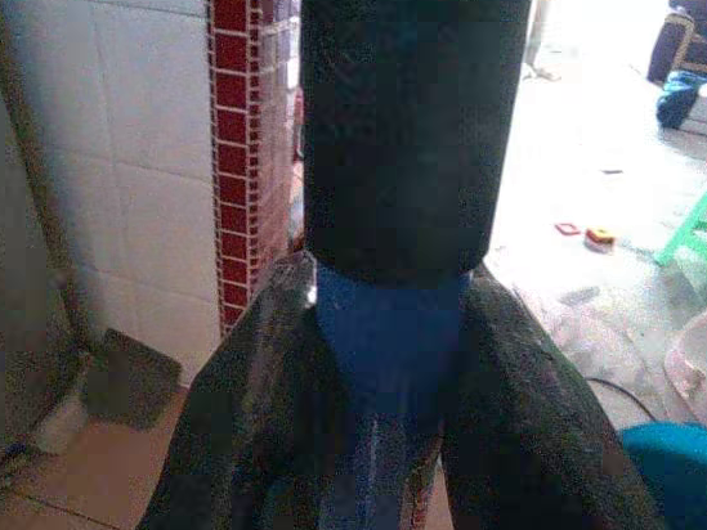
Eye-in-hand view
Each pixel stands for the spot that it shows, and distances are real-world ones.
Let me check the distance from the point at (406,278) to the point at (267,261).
0.797 metres
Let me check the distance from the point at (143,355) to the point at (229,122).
0.503 metres
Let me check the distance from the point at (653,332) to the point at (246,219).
1.063 metres
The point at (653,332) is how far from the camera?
Around 1.305 metres.
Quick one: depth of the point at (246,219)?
I'd estimate 0.753 metres.
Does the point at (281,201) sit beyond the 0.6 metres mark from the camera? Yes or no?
Yes
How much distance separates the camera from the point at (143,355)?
Looks like 0.960 metres.
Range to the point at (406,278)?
It's about 0.061 metres away.
